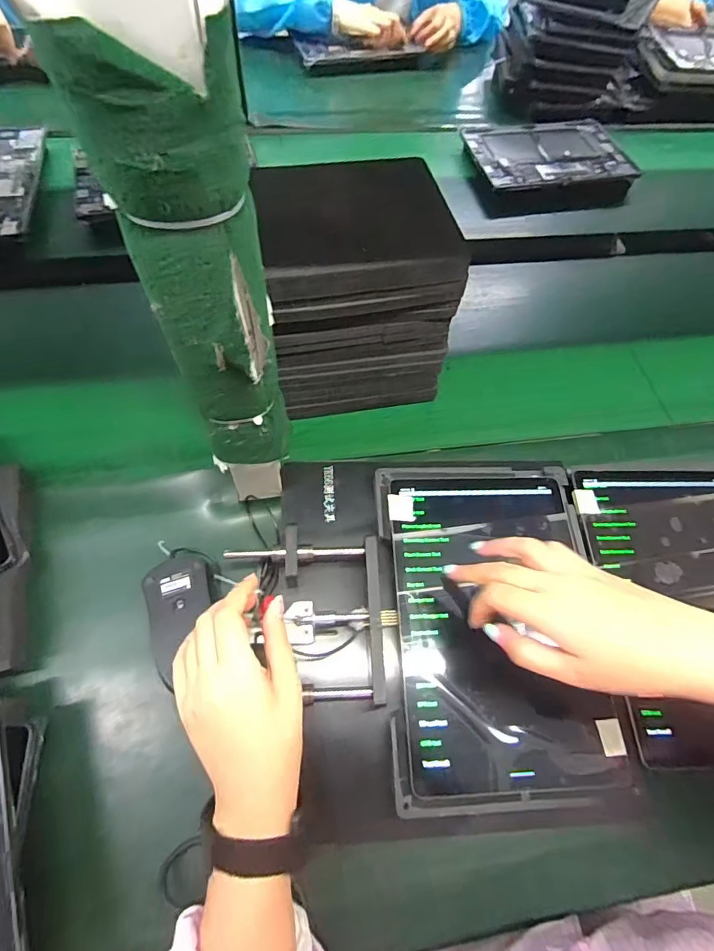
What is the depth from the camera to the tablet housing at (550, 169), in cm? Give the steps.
Edges: (472, 178), (639, 169)
Physical span across the view ~ 27.8 cm
Apparent span = sqrt((639 - 472)**2 + (178 - 169)**2) = 167 px
Focal length ~ 470 px
Distance = focal length * physical span / apparent span = 470 * 27.8 / 167 = 78.2 cm
